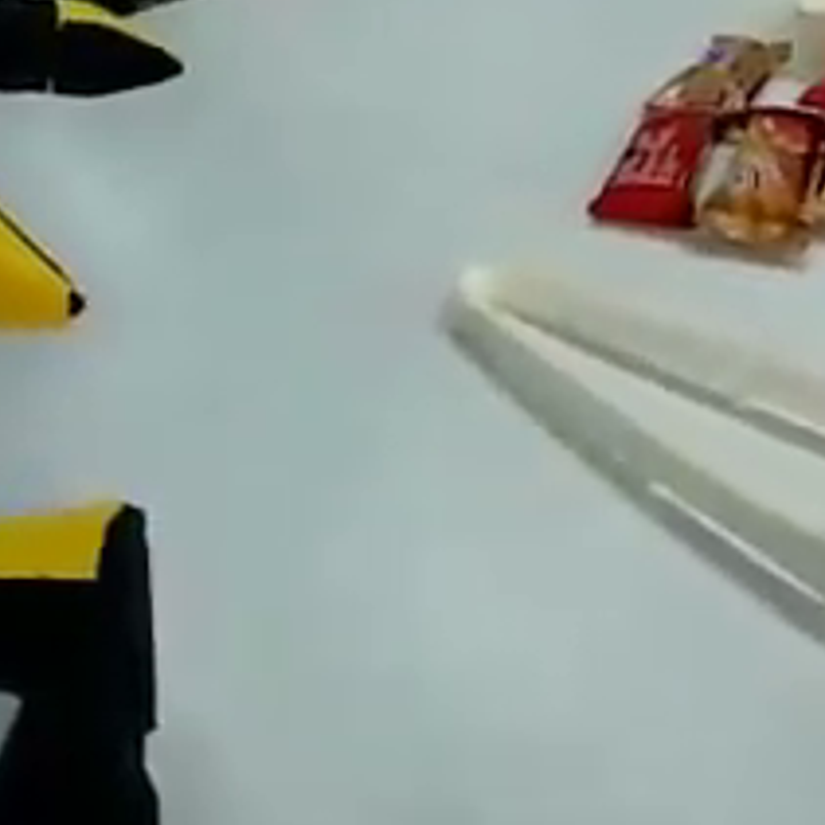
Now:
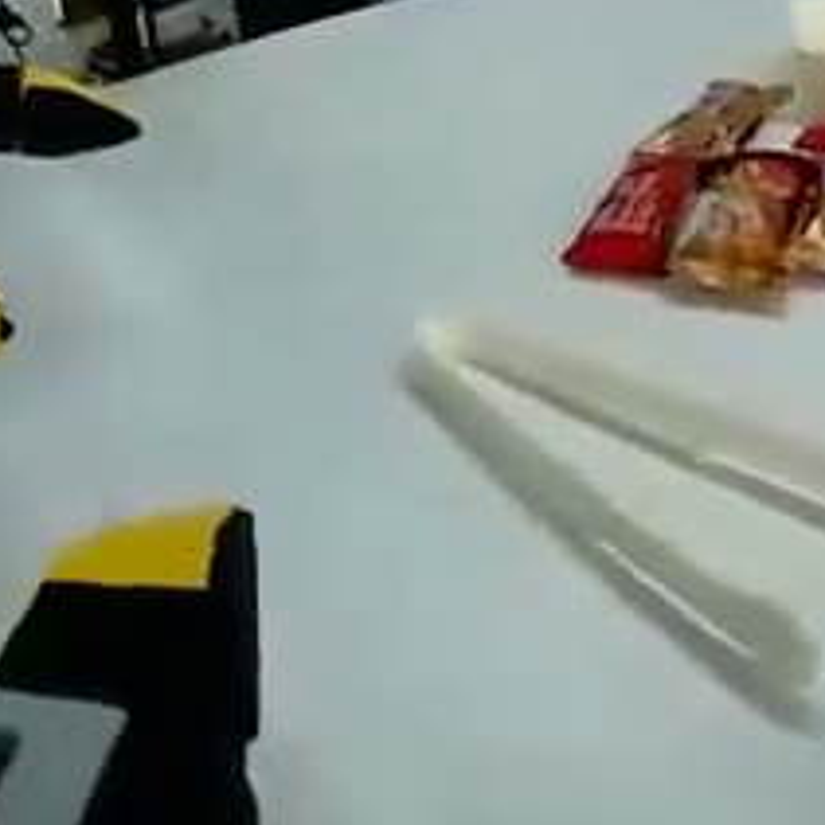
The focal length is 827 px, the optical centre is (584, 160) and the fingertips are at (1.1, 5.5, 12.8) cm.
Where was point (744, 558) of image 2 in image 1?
[797, 502]
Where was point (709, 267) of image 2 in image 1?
[734, 221]
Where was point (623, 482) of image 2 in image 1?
[671, 429]
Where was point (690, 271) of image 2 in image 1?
[715, 224]
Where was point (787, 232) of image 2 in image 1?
[804, 188]
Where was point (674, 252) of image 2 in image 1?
[698, 204]
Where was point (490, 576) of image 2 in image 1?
[554, 523]
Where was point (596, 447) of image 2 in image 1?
[640, 395]
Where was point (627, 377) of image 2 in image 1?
[664, 326]
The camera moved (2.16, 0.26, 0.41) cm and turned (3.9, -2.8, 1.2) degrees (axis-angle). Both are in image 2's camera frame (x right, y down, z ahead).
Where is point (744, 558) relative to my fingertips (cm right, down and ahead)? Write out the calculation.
In image 1: (797, 502)
Lens distortion: noticeable, but triangulation still works here
Corrected for the turn = (797, 502) rotated by (-3.9, 2.8, -1.2) degrees = (856, 570)
Disparity in x = 856 - 744 = 112 px
Pixels from centre = 856 - 584 = 272 px
Depth = (focal length · move right - pixels from centre · move ahead) / disparity = (827 · 2.16 - 272 · 0.41) / 112 = (1786.32 - 111.52) / 112 = 1674.8 / 112 = 15.0 cm
Right of the camera ≈ 3.2 cm
Down from the camera ≈ 8.0 cm
Offset = (right, down, depth) - fingertips = (3.2, 8.0, 15.0) - (1.1, 5.5, 12.8) = (2.1, 2.5, 2.2) cm
Between the fingers? no
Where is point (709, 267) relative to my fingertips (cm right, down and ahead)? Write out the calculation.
In image 1: (734, 221)
Lens distortion: small
Corrected for the turn = (734, 221) rotated by (-3.9, 2.8, -1.2) degrees = (779, 275)
Disparity in x = 779 - 709 = 70 px
Pixels from centre = 779 - 584 = 195 px
Depth = (focal length · move right - pixels from centre · move ahead) / disparity = (827 · 2.16 - 195 · 0.41) / 70 = (1786.32 - 79.95) / 70 = 1706.37 / 70 = 24.4 cm
Right of the camera = (x - centre x) · depth / focal length = (709 - 584) · 24.4 / 827 = 3.7 cm
Down from the camera = (y - centre y) · depth / focal length = (267 - 160) · 24.4 / 827 = 3.2 cm
Offset = (right, down, depth) - fingertips = (3.7, 3.2, 24.4) - (1.1, 5.5, 12.8) = (2.6, -2.3, 11.6) cm
Between the fingers? no
